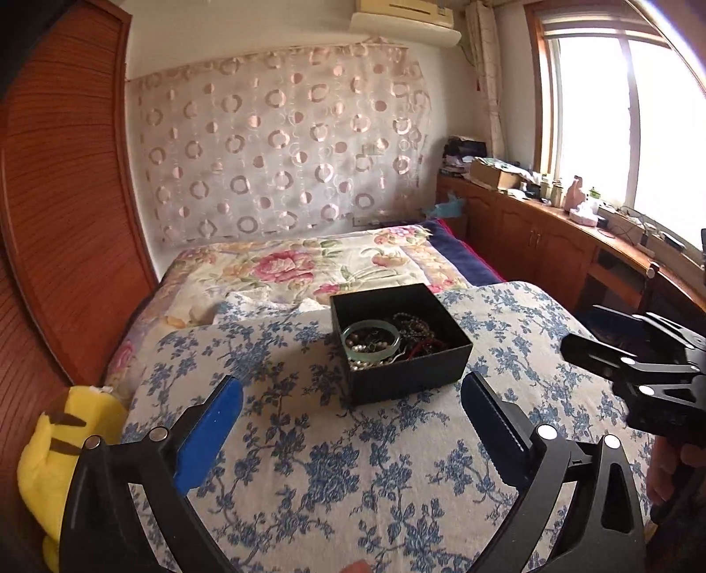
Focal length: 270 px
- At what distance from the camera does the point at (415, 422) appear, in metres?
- 0.25 m
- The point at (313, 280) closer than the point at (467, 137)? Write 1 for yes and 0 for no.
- 1
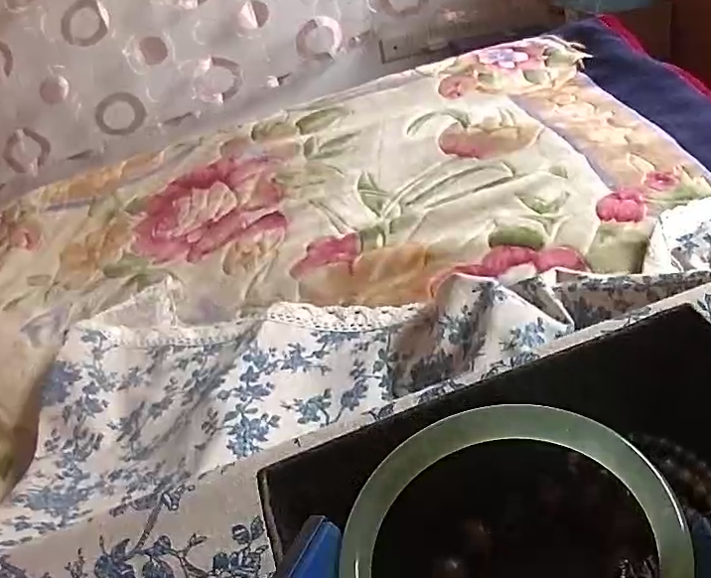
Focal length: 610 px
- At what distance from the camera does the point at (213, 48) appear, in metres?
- 1.77 m
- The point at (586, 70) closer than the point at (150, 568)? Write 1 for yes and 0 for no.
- 0
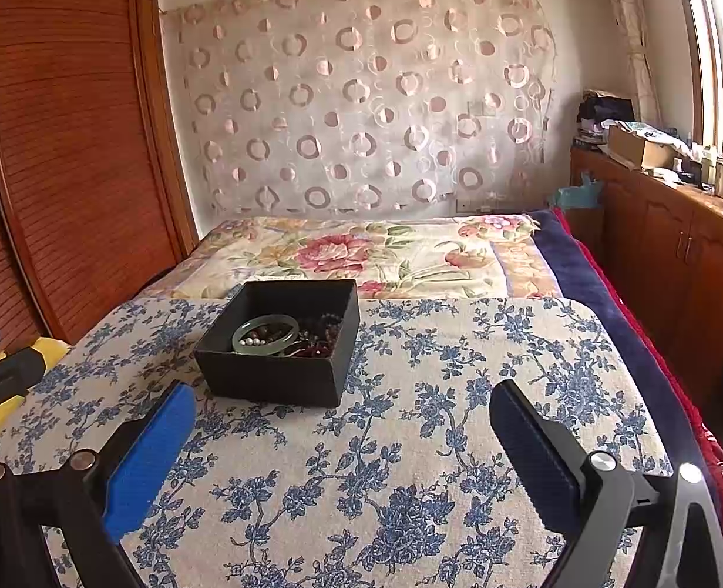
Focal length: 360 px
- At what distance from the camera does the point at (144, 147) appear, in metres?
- 1.12 m
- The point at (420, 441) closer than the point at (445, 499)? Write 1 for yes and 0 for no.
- 0
